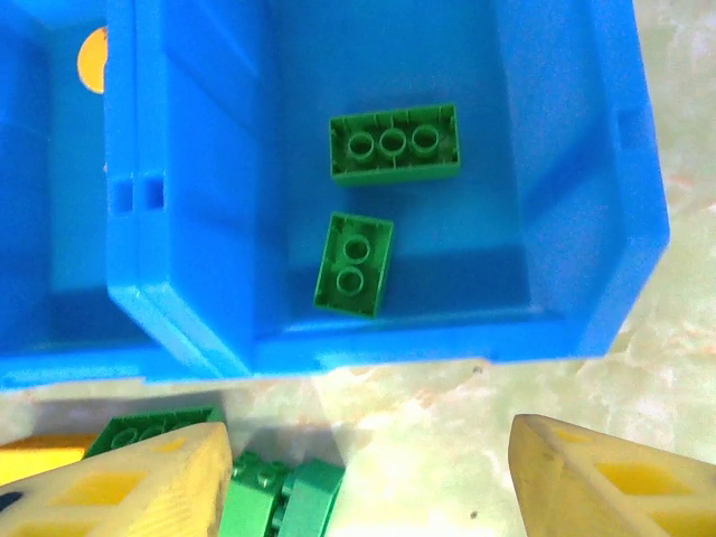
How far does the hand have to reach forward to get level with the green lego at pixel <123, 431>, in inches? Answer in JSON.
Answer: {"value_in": 4.2}
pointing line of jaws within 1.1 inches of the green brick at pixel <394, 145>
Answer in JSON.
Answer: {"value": false}
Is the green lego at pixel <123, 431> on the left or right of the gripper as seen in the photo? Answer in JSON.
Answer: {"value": "left"}
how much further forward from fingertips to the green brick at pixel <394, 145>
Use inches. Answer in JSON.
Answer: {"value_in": 6.4}
